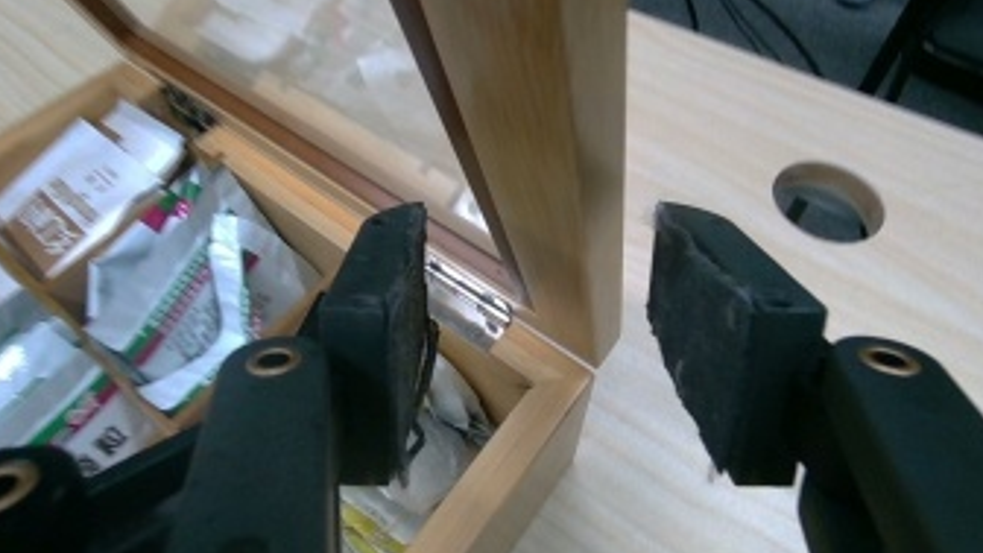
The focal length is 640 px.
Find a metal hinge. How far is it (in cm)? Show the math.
Pixel: (469, 308)
Edge pixels: (447, 325), (476, 281)
Size in pixels = sqrt((476 - 447)**2 + (325 - 281)**2) = 53 px
Real size ~ 1.5 cm
Depth = focal length * real size / size in pixels = 640 * 1.5 / 53 = 18.1 cm
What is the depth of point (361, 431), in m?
0.073
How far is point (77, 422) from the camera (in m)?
0.166
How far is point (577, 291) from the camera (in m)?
0.130
